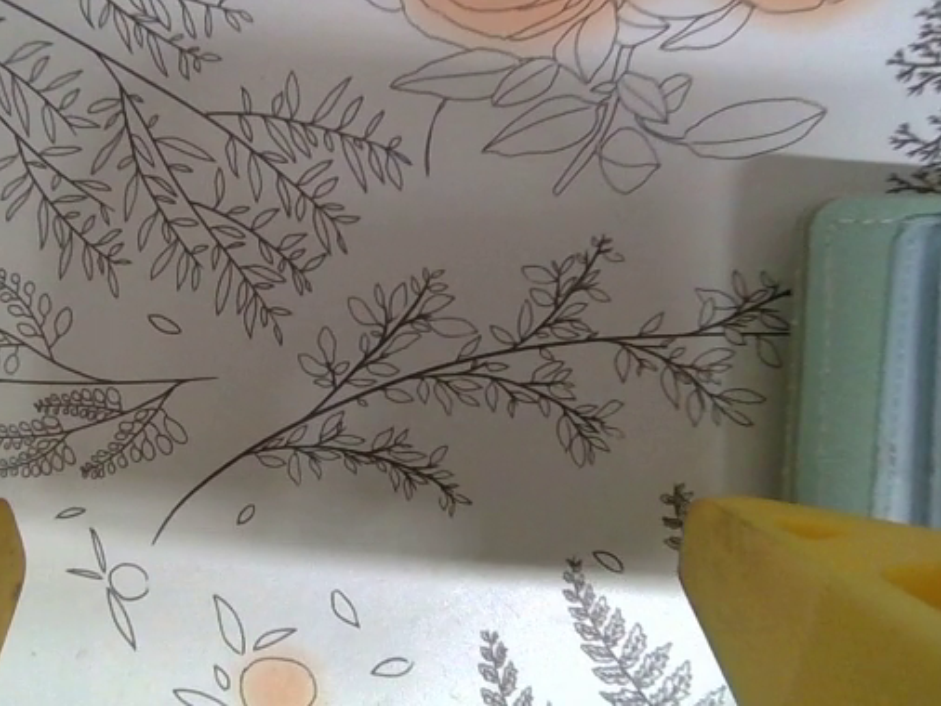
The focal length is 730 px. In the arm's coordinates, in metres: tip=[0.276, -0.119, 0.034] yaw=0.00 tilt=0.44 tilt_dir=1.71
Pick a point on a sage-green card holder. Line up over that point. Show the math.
Sage-green card holder: pixel (871, 348)
Where the gripper would land: (385, 473)
Gap right in the image: about 0.073 m
Gap up in the image: about 0.019 m
Image right, in the arm's axes = (cos(yaw), sin(yaw)) = (cos(0.00), sin(0.00)) = (1.000, 0.000)
Image up, in the arm's axes = (-sin(yaw), cos(yaw)) = (0.000, 1.000)
Move = gap right * image right + gap up * image up = 0.073 * (1.000, 0.000) + 0.019 * (0.000, 1.000) = (0.073, 0.019) m
Target = tip + move = (0.276, -0.119) + (0.073, 0.019) = (0.349, -0.100) m
Distance to move = sqrt(0.073^2 + 0.019^2) = 0.075 m
Lined up before moving (within 0.02 m)? 0.075 >= 0.02, so no
